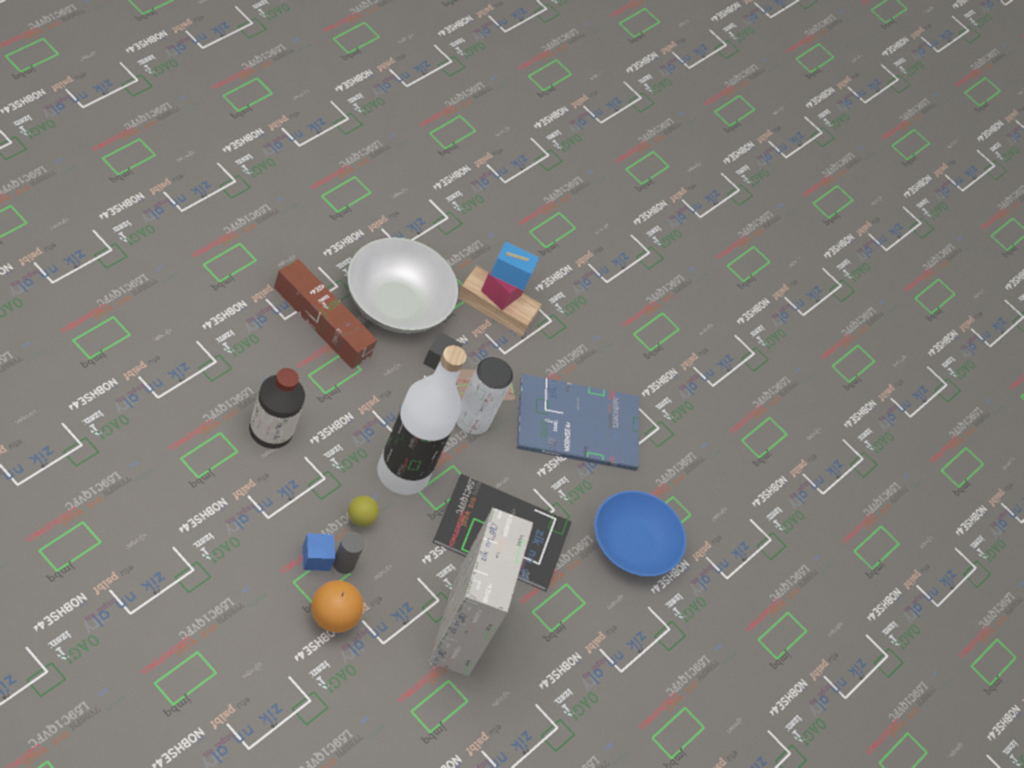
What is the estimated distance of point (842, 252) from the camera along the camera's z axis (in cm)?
305.1

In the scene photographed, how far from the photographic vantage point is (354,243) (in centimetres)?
278.4

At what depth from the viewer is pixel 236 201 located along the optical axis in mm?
2766

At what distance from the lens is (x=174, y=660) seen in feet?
7.68

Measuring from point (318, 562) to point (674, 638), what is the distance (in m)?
0.51

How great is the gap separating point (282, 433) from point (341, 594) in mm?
264

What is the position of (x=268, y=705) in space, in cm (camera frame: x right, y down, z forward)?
(-31.3, 41.3, 234.3)

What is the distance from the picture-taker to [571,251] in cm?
289.2

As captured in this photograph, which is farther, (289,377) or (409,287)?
(409,287)

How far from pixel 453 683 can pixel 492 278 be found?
0.63 metres

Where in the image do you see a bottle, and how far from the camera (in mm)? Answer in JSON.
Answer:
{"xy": [277, 409], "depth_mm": 2469}

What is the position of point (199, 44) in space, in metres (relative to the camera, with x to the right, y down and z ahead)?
(-0.499, -0.542, 2.916)

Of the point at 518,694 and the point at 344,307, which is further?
the point at 344,307

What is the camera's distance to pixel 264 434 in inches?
99.30

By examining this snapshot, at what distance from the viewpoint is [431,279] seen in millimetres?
2764

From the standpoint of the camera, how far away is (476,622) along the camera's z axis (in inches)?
91.40

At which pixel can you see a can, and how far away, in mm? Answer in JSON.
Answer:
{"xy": [484, 395], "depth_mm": 2564}

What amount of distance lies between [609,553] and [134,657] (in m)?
0.68

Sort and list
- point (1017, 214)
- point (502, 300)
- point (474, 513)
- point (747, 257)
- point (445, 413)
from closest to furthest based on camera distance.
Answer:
1. point (445, 413)
2. point (474, 513)
3. point (502, 300)
4. point (747, 257)
5. point (1017, 214)
